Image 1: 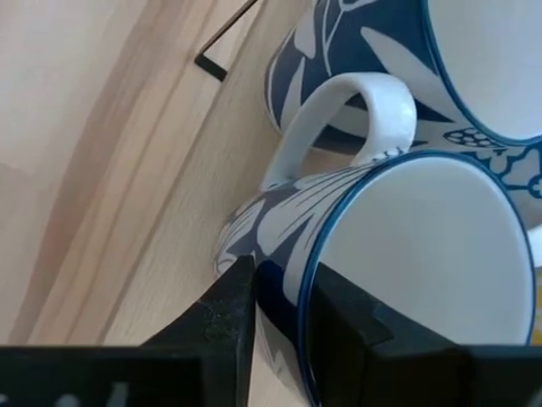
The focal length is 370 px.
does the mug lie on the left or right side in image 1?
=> right
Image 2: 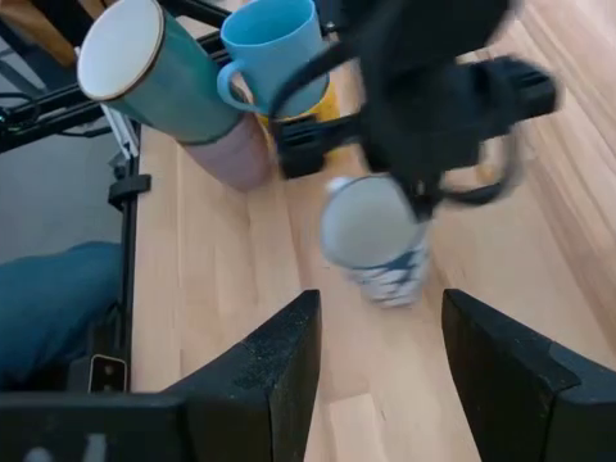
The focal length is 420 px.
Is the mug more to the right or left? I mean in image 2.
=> left
